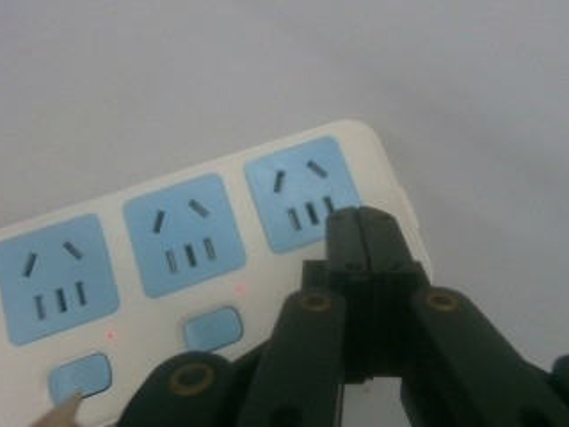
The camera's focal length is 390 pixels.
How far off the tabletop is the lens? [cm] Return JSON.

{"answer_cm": 15.7}

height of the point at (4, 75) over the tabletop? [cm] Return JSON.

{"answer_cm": 0.0}

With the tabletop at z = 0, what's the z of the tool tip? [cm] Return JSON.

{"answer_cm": 4.7}

